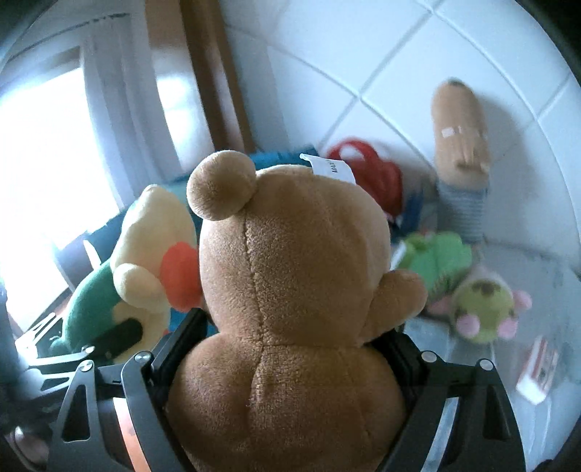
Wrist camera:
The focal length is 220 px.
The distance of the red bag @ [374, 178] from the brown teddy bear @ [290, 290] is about 0.568 m.
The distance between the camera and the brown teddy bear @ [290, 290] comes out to 0.072 m.
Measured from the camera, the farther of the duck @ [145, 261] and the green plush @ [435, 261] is the green plush.
